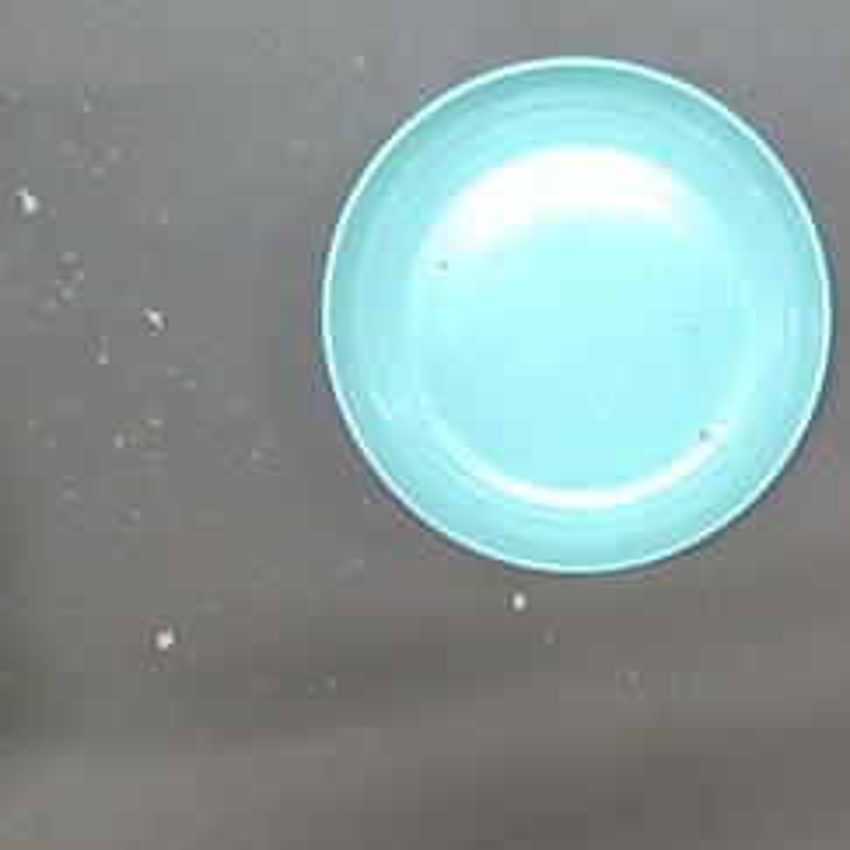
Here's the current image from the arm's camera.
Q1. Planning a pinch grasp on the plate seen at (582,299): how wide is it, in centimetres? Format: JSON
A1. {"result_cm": 19.9}

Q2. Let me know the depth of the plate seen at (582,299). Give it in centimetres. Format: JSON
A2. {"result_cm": 54.4}

